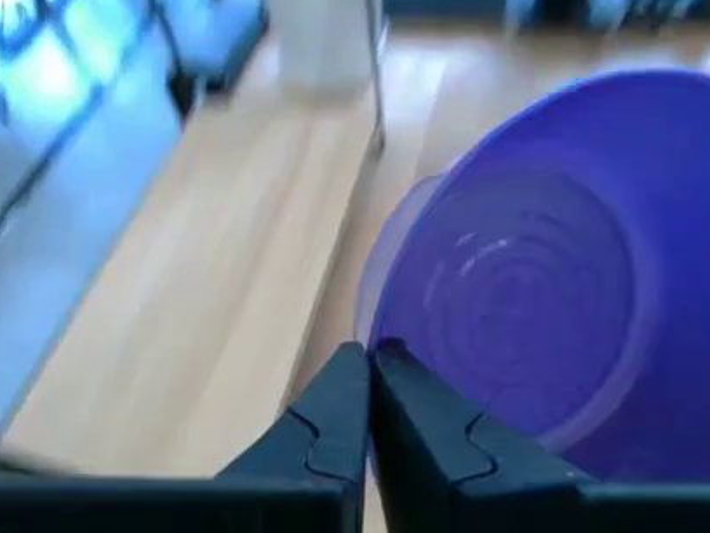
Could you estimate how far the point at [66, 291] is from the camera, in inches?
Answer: Estimated at 64.3 in.
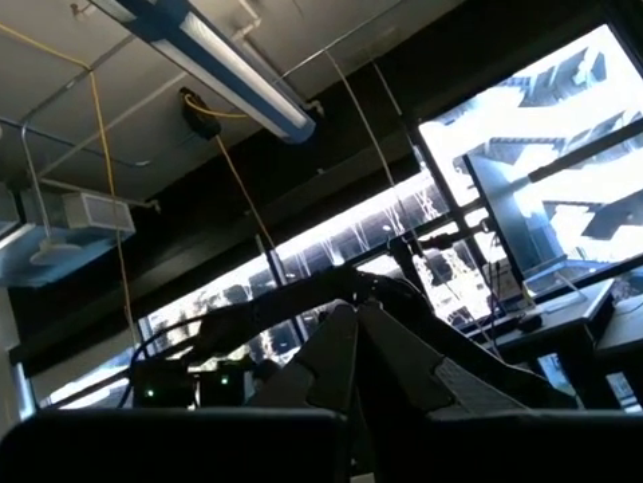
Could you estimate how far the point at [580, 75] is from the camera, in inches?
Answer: Estimated at 115.6 in.
